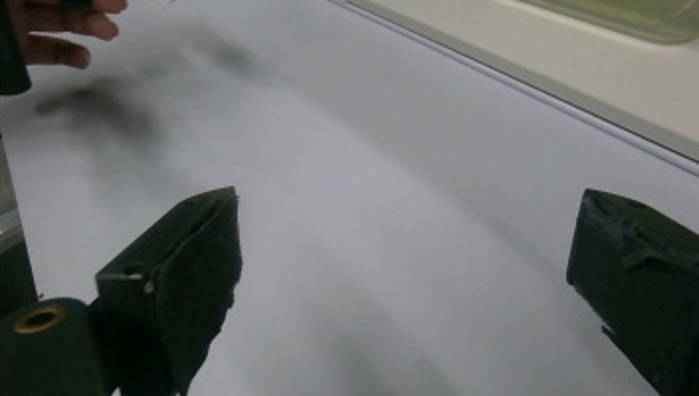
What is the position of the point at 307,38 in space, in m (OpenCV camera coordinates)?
(-0.030, -0.116, 0.312)

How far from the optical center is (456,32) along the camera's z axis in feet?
0.844

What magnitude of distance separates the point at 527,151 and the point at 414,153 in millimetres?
54

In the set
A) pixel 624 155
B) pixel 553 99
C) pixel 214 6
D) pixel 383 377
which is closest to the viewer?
pixel 383 377

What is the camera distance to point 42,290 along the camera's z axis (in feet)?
0.653

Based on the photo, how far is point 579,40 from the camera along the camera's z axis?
23.1 centimetres

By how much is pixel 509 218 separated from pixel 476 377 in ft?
0.227

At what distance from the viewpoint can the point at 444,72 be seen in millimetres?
258

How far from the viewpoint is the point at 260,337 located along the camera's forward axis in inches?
6.54

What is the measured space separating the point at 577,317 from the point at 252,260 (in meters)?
0.131

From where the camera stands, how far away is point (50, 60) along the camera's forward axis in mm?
298

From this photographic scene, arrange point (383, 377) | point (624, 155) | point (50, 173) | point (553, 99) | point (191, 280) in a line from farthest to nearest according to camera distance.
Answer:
point (50, 173), point (553, 99), point (624, 155), point (383, 377), point (191, 280)

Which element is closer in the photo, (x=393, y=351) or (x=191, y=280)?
(x=191, y=280)

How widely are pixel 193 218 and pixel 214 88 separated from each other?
0.764 feet

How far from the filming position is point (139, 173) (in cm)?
24.3

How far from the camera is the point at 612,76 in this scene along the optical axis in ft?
0.679

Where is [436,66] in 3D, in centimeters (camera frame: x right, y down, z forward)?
(5.4, -8.1, 26.3)

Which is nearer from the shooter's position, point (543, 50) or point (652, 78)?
point (652, 78)

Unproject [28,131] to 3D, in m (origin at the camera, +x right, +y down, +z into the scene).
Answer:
(-0.215, -0.045, 0.291)

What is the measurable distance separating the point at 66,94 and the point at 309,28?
18.5cm

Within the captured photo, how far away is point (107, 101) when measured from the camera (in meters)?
0.301

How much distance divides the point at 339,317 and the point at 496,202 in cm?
8.4

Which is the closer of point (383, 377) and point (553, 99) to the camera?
point (383, 377)
